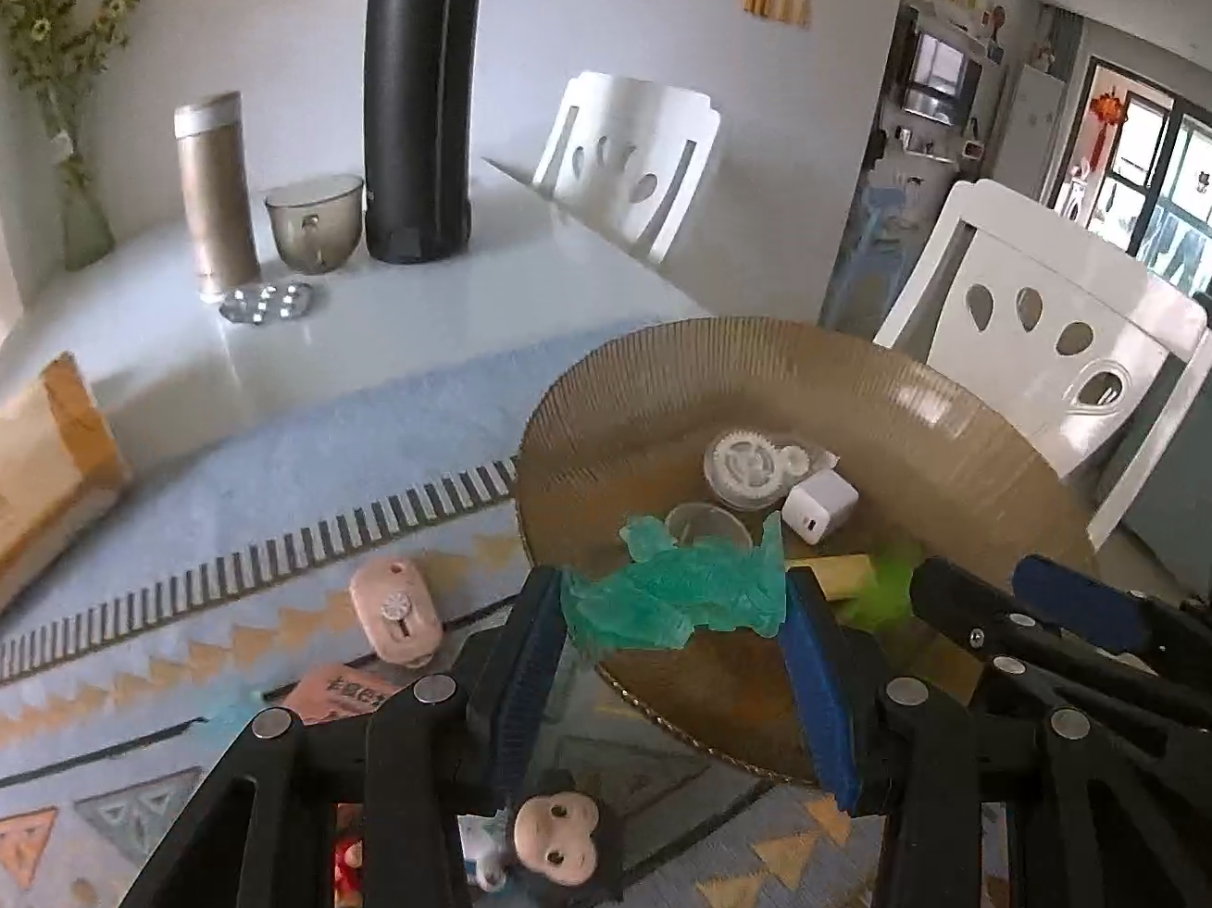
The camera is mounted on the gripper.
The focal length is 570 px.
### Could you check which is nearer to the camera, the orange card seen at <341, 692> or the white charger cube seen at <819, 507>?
The orange card.

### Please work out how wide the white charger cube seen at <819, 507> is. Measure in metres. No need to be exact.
0.04 metres.

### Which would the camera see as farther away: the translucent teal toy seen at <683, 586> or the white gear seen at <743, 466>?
The white gear.

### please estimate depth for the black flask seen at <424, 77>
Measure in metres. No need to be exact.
0.38 metres.

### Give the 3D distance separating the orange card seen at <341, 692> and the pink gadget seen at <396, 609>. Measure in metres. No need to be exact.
0.05 metres.

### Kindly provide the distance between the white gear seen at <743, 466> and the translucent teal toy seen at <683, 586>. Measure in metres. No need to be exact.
0.20 metres.

